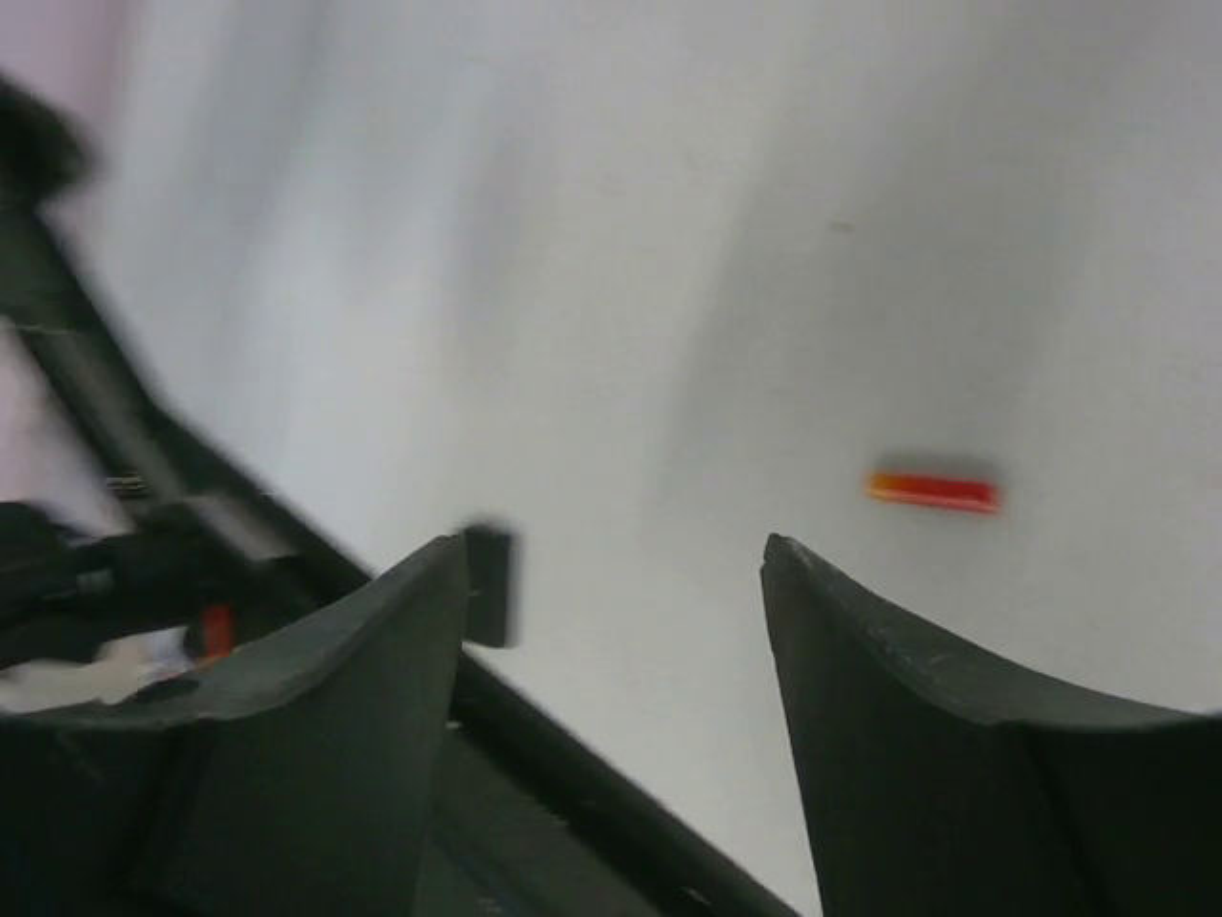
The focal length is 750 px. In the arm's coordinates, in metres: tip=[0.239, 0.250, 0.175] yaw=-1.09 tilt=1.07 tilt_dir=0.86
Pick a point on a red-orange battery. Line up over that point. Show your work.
Red-orange battery: at (961, 495)
Going straight down, the gripper lands at: (853, 528)
Gap right in the image ~ 0.039 m
Gap up in the image ~ 0.011 m
Image right, in the arm's axes = (cos(yaw), sin(yaw)) = (cos(-1.09), sin(-1.09)) = (0.462, -0.887)
Image up, in the arm's axes = (-sin(yaw), cos(yaw)) = (0.887, 0.462)
Move = gap right * image right + gap up * image up = 0.039 * (0.462, -0.887) + 0.011 * (0.887, 0.462) = (0.028, -0.030) m
New position = tip + move = (0.239, 0.250) + (0.028, -0.030) = (0.267, 0.220) m
Length of the move = sqrt(0.028**2 + (-0.030)**2) = 0.041 m
Lined up to begin with (within 0.02 m)? 0.041 >= 0.02, so no
